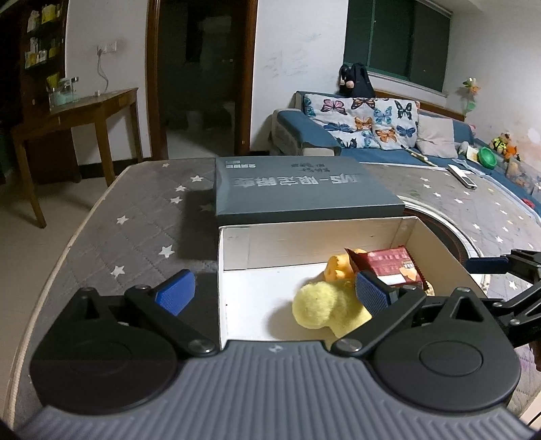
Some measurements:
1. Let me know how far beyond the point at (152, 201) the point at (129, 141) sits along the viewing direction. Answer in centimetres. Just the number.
143
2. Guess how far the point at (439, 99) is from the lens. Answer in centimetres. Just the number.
274
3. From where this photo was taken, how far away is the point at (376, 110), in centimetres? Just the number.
191
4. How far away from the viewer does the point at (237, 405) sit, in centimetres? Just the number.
4
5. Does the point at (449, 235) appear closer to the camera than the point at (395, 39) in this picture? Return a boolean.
true
